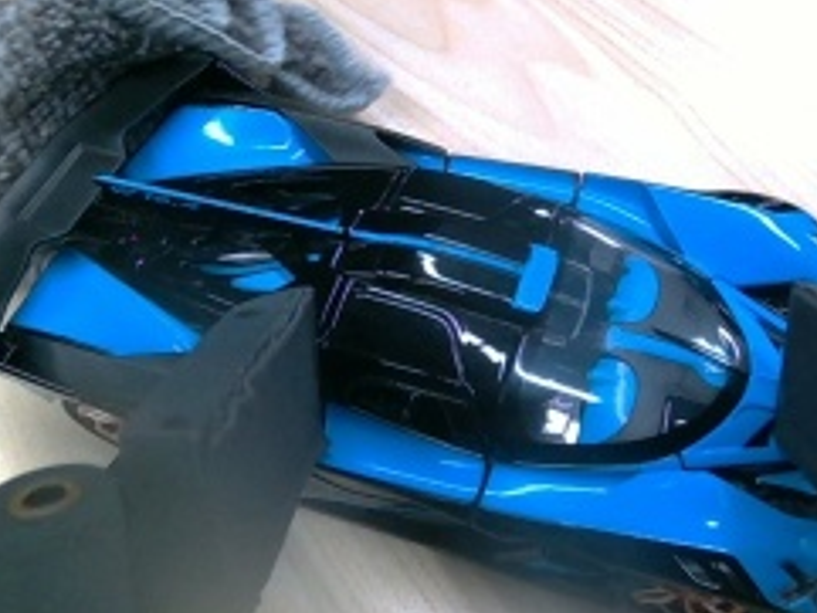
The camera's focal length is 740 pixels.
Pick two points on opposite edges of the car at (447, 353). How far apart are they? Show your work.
Real size ≈ 6.3 cm
Opposite edges: (390, 522), (513, 163)
Size in the image = sqrt((513 - 390)^2 + (522 - 163)^2) = 379 px
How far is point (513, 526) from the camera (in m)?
0.097
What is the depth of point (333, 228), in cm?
11.2
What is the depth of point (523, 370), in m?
0.101
